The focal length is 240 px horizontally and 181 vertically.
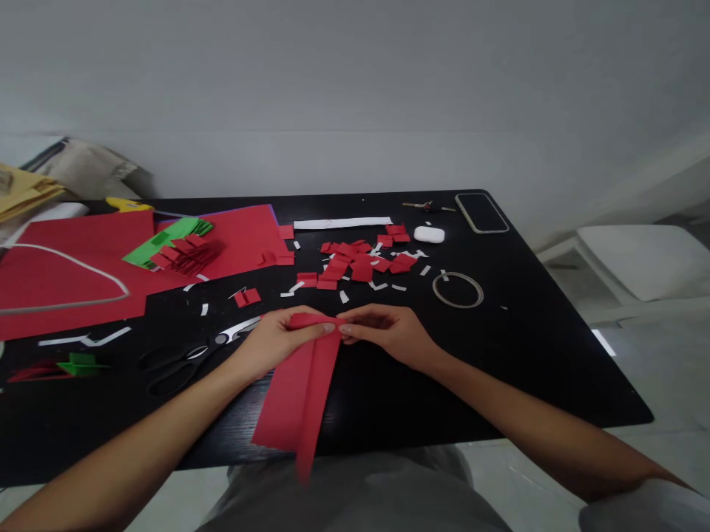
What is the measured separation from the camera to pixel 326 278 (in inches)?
16.25

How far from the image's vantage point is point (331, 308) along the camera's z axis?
38.6 centimetres

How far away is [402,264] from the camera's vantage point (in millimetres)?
444

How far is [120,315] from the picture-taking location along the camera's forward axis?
1.168 feet

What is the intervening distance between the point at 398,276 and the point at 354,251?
10.4 centimetres

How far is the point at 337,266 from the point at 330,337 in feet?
0.572

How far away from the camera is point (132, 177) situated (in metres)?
0.617

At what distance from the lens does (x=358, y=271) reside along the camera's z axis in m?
0.424

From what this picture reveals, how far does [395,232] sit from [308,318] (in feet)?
0.961

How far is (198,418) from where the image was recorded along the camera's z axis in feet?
0.792

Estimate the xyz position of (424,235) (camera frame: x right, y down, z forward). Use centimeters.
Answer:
(13.7, -8.0, 47.8)

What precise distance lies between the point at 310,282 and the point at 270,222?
202 millimetres

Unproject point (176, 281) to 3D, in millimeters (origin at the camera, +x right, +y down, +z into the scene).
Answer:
(-312, 36, 393)

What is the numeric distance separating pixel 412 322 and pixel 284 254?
0.900 ft

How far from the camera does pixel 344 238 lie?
1.551ft

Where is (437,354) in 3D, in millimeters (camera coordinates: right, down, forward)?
(96, 137, 283)

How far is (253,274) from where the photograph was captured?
1.348ft

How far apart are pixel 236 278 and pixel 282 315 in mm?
165
